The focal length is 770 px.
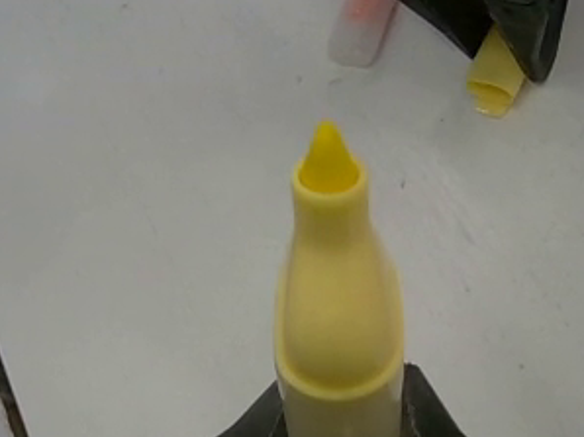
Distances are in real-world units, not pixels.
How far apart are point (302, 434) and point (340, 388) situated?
13mm

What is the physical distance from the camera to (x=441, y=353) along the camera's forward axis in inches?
11.62

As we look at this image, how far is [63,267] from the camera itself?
0.38 metres

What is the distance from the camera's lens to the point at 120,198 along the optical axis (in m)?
0.39

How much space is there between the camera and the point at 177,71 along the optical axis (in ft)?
1.35

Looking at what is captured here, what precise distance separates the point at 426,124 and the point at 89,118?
7.12 inches

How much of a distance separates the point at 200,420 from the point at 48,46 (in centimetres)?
24.3

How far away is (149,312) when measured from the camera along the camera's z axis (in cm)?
35.4

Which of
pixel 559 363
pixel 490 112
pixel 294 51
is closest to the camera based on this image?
pixel 559 363

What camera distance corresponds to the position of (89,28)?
0.45 metres

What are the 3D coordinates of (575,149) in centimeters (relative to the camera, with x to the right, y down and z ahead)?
(11.7, -2.9, 31.1)

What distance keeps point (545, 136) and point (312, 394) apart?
0.862 ft

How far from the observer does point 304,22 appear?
1.294 ft

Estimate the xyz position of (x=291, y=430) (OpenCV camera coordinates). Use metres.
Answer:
(0.000, 0.027, 0.097)

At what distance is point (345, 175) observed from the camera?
0.07m

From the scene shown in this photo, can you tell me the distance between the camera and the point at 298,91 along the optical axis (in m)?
0.38

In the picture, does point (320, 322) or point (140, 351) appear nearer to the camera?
point (320, 322)

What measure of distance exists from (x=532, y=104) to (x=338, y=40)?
9.9 cm

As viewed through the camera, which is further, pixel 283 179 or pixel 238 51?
pixel 238 51

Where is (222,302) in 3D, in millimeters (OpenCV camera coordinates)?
(-30, 37, 342)

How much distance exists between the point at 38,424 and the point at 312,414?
295 millimetres

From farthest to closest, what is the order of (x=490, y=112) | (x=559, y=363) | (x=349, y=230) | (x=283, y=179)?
1. (x=283, y=179)
2. (x=490, y=112)
3. (x=559, y=363)
4. (x=349, y=230)

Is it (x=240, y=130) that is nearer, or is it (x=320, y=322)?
(x=320, y=322)
